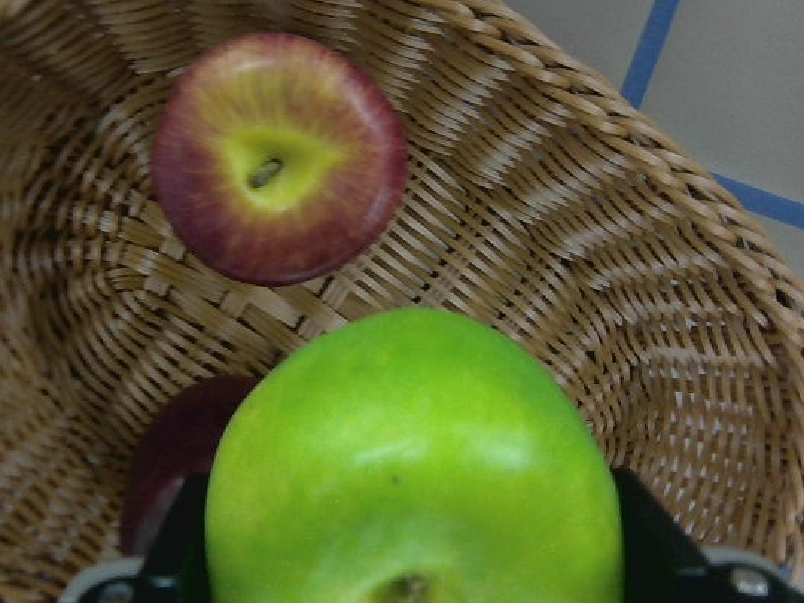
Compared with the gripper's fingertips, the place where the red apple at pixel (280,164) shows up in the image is higher.
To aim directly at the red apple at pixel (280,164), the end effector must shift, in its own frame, up.
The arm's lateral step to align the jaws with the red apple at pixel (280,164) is 3.2 cm left.
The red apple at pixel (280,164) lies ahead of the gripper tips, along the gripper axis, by 4.0 cm.
